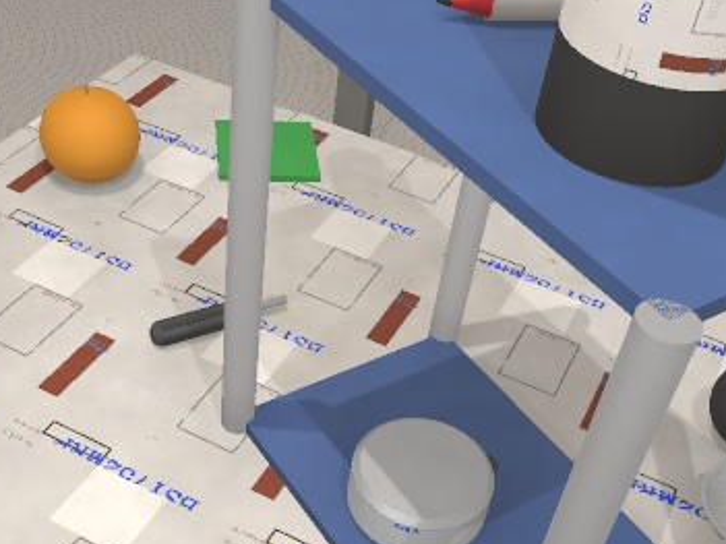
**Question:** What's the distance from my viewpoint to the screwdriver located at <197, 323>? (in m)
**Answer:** Roughly 0.719 m from the viewpoint.

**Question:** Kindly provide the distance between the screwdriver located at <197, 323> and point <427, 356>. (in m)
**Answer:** That's roughly 0.163 m.

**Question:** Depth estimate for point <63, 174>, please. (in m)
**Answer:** 0.835 m, roughly.

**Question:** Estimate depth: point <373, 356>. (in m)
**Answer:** Point <373, 356> sits about 0.735 m away.

